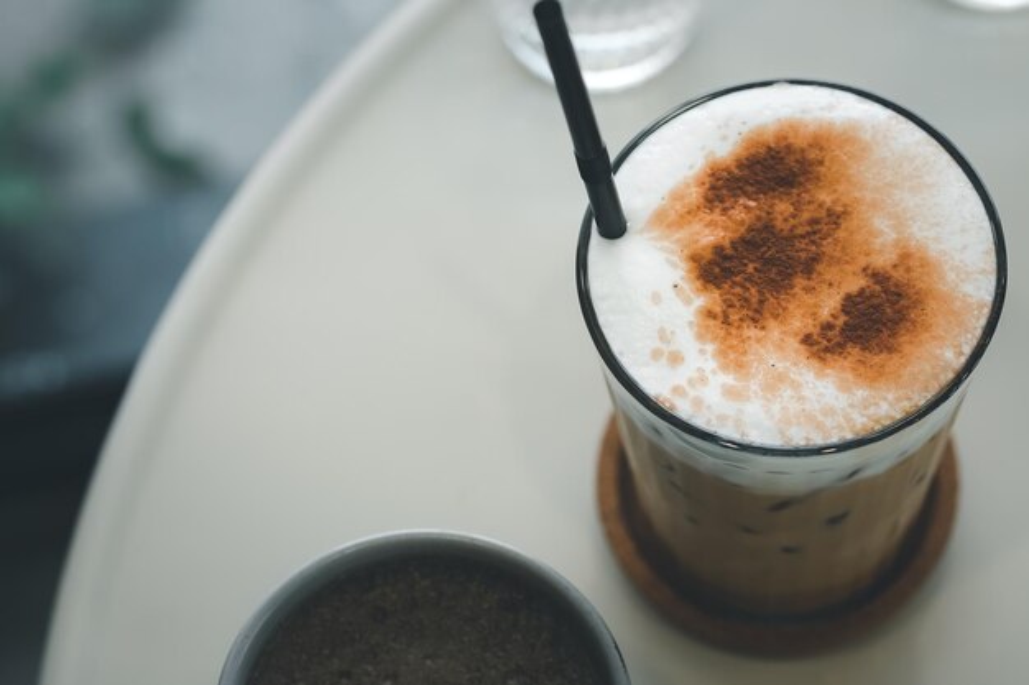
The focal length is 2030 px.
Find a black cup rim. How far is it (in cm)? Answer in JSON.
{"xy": [825, 447], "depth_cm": 41.4}
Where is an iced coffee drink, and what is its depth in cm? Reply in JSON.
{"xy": [791, 334], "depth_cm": 43.5}
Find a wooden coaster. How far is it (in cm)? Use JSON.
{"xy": [761, 628], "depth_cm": 50.0}
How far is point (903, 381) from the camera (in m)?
0.425
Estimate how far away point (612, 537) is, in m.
0.517
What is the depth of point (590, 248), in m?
0.448
